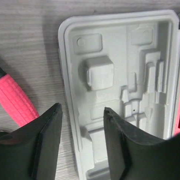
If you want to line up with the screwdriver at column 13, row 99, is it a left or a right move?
left
